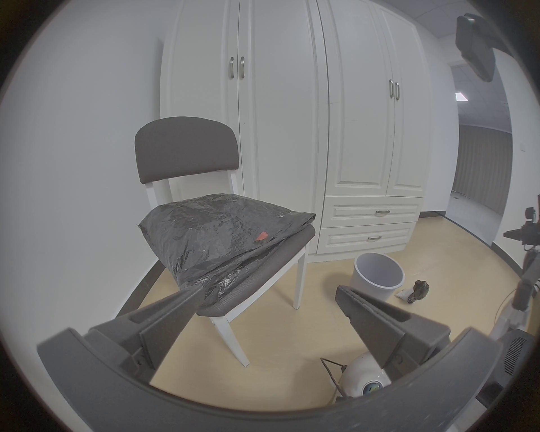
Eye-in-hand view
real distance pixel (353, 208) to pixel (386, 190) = 241 millimeters
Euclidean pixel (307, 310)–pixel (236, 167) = 721 millimeters
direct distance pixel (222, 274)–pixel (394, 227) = 1075 millimeters
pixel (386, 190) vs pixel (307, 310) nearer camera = Pixel (307, 310)
